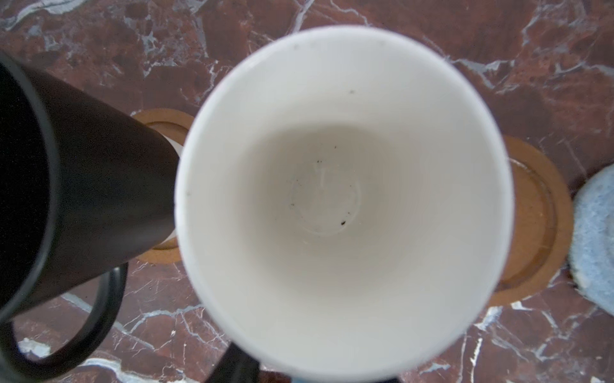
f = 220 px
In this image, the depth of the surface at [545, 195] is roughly 14.4 cm.
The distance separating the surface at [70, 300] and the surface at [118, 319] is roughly 4.7 cm.
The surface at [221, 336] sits 17.2 cm from the camera.
